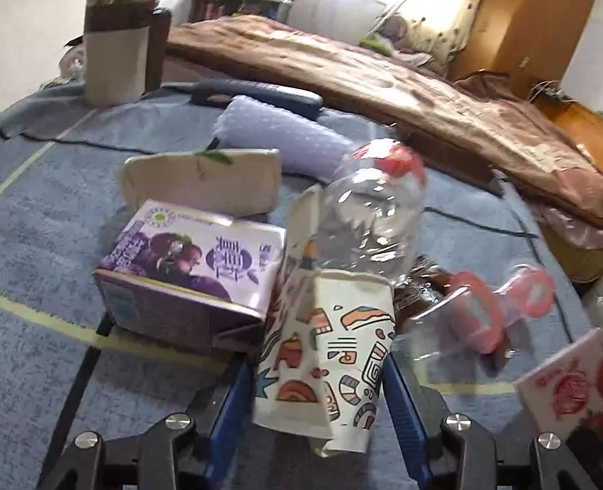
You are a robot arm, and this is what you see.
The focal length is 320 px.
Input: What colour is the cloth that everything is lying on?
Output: Blue
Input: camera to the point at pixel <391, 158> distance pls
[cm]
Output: 19 cm
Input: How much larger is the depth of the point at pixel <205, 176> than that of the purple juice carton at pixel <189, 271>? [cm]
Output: 5 cm
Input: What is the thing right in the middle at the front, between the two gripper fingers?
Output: A crushed paper cup
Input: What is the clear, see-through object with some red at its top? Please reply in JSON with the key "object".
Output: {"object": "plastic bottle"}
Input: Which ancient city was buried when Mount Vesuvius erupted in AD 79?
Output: Pompeii was buried when Mount Vesuvius erupted in AD 79.
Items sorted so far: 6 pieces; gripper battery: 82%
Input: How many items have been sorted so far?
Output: 6 pieces
